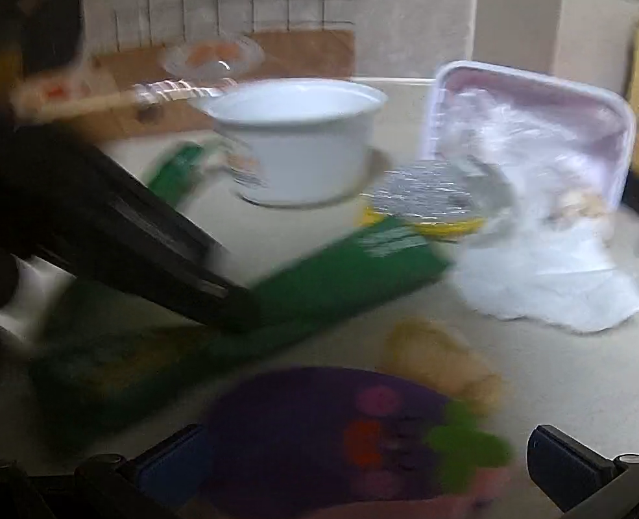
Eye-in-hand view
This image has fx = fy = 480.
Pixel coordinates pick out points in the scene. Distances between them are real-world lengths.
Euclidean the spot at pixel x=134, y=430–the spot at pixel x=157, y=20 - 0.479 m
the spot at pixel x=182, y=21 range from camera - 0.505 m
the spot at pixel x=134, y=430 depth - 0.199 m
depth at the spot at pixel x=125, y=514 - 0.066 m
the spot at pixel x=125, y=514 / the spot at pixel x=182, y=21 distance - 0.558 m
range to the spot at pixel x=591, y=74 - 0.389 m
